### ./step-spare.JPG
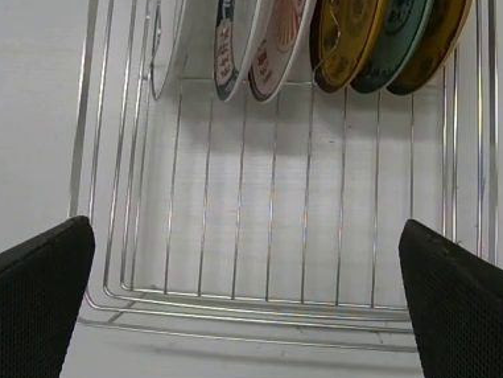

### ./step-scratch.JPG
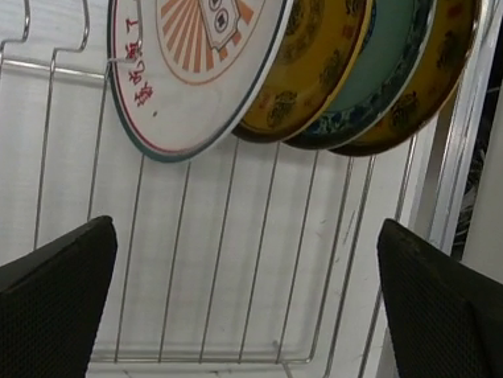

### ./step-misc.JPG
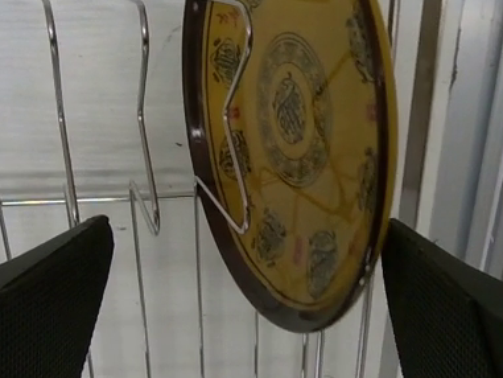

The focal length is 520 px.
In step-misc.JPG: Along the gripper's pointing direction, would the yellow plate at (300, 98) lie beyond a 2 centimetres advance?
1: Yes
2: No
1
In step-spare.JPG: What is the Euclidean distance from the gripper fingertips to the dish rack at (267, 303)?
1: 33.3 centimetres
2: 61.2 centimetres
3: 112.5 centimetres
1
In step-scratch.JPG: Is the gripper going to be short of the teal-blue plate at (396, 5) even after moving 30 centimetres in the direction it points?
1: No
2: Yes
1
